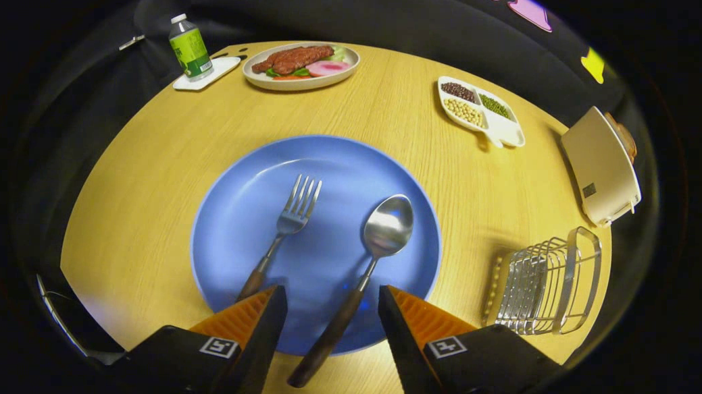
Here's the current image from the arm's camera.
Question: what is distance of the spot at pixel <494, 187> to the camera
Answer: The depth is 22.5 centimeters.

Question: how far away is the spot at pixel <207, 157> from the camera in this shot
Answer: The camera is 21.3 centimeters from the spot at pixel <207, 157>.

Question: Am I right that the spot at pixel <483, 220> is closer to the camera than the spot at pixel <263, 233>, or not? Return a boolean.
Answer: False

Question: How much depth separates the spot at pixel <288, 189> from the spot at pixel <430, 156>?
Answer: 4.5 centimeters more distance.

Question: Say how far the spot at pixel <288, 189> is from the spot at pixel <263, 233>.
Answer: ~4.9 centimeters

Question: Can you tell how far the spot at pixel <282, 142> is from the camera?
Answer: Around 19.3 centimeters.

